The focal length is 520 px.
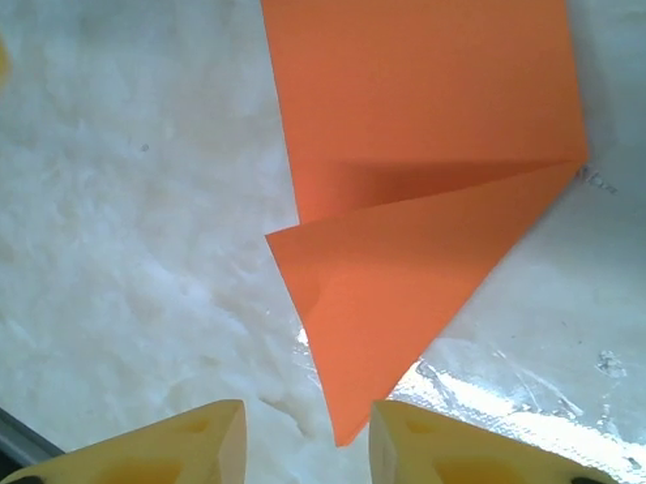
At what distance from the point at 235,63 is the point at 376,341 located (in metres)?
0.12

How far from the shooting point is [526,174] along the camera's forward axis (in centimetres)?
15.5

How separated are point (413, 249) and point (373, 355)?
0.138 ft

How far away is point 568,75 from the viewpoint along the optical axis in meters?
0.15

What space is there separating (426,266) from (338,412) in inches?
2.66

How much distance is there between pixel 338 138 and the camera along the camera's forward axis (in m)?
0.18

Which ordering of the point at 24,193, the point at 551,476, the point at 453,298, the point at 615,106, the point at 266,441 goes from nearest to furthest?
the point at 551,476 → the point at 615,106 → the point at 453,298 → the point at 266,441 → the point at 24,193

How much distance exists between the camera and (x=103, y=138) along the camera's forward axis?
0.24m

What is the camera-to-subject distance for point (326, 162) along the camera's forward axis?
18.6 cm

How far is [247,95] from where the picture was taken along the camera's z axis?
0.20 m

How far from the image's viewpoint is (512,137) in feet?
0.51

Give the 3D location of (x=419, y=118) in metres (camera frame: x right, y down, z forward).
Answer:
(0.032, -0.041, 0.168)

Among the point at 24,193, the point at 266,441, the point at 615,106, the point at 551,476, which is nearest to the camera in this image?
the point at 551,476

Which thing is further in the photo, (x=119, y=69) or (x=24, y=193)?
(x=24, y=193)

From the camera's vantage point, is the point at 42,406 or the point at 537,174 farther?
the point at 42,406

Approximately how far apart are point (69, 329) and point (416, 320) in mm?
189

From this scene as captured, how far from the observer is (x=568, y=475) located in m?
0.07

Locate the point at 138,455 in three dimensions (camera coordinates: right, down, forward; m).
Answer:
(-0.025, 0.029, 0.070)

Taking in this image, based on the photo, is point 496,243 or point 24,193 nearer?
point 496,243

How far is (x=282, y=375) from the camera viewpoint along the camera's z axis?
0.21 m

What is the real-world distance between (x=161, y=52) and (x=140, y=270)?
9.8 centimetres

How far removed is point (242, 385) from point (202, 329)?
3.0 cm

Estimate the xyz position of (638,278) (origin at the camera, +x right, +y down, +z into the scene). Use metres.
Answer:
(0.088, 0.010, 0.146)
